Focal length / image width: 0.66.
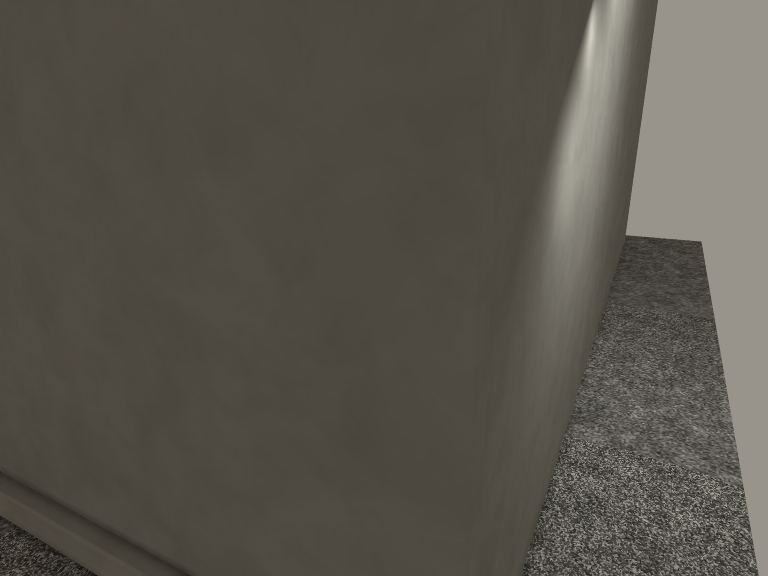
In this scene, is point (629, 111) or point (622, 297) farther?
point (622, 297)

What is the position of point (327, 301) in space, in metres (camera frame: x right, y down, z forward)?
(-0.108, 0.026, 0.977)

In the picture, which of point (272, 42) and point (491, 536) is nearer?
point (272, 42)

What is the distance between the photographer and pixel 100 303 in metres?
1.349

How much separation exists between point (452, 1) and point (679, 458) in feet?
7.613

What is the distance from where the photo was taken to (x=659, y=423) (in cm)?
252.5

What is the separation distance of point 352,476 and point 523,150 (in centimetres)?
76.3

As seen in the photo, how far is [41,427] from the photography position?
5.861ft

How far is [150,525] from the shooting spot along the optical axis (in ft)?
5.392

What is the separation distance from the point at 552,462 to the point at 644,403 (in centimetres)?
84.9

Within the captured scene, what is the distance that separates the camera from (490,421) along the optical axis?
3.387 ft

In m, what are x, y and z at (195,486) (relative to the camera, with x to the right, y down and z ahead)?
(-0.530, 0.558, 1.432)

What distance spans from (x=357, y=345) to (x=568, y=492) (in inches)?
62.42

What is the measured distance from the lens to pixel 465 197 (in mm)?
778

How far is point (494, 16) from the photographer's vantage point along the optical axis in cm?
71.1

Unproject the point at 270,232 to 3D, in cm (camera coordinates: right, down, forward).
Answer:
(-22.0, -10.7, 98.7)

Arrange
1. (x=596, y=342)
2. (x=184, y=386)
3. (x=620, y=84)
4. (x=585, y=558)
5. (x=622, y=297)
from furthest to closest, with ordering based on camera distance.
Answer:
(x=622, y=297), (x=596, y=342), (x=620, y=84), (x=585, y=558), (x=184, y=386)

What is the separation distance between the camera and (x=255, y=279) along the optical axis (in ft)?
3.440

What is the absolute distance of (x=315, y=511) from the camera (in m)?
1.213

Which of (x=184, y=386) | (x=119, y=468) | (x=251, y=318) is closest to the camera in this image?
(x=251, y=318)

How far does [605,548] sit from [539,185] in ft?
4.769

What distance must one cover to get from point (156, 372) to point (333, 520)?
0.593m

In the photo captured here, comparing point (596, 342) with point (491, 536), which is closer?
point (491, 536)
